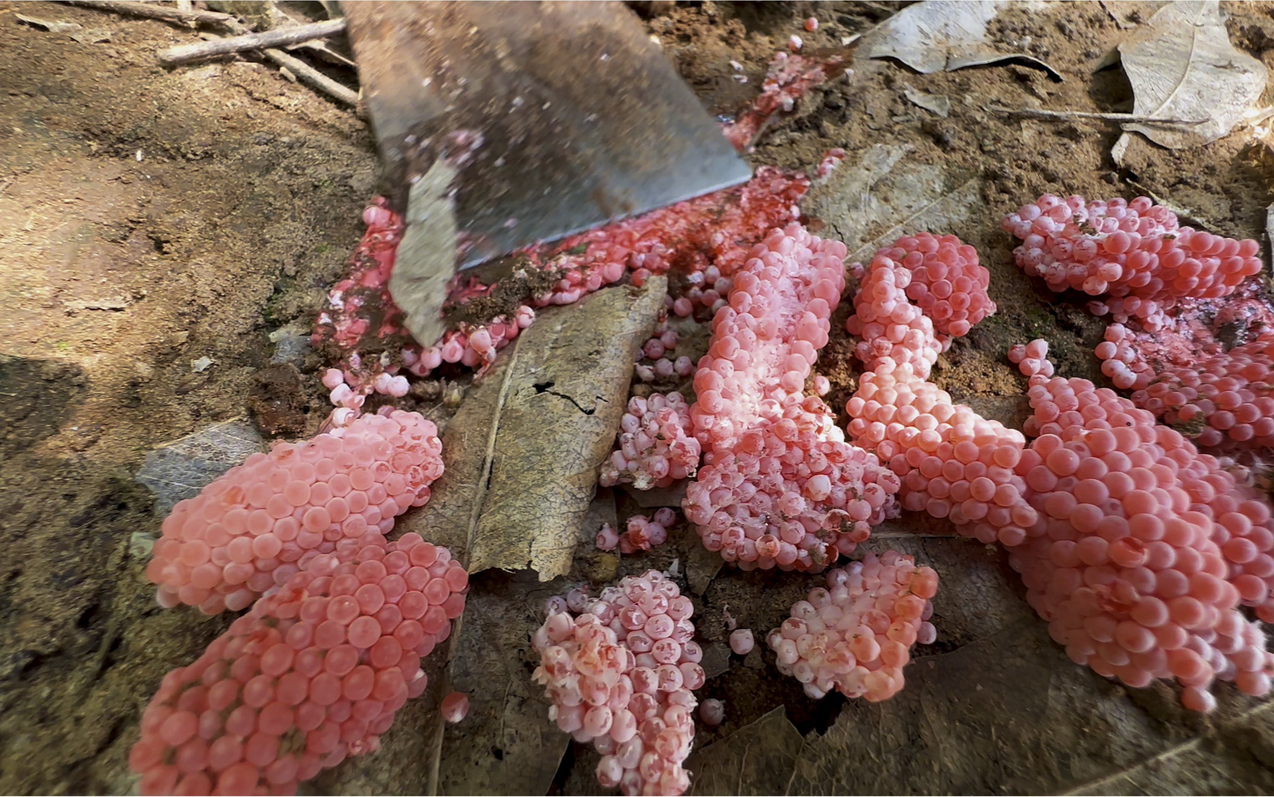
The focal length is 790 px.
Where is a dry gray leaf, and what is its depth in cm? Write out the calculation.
Pixel: (538, 434)
Edge pixels: (467, 564), (660, 276)
Size in the image = √((660 − 467)² + (564 − 276)²) = 347 px
Real size ≈ 4.9 cm
Depth = focal length × real size ÷ size in the image = 790 × 4.9 ÷ 347 = 11.2 cm
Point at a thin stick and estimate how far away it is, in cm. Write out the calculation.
Pixel: (1095, 116)
Edge pixels: (988, 108), (1206, 121)
Size in the image = √((1206 − 988)² + (121 − 108)²) = 218 px
Real size ≈ 4.2 cm
Depth = focal length × real size ÷ size in the image = 790 × 4.2 ÷ 218 = 15.2 cm
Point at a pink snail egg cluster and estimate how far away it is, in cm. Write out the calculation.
Pixel: (775, 423)
Edge pixels: (775, 229), (785, 568)
Size in the image = √((785 − 775)² + (568 − 229)²) = 339 px
Real size ≈ 4.6 cm
Depth = focal length × real size ÷ size in the image = 790 × 4.6 ÷ 339 = 10.7 cm
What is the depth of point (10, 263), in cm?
12.2
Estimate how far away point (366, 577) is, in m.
0.092
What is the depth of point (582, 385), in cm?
11.5
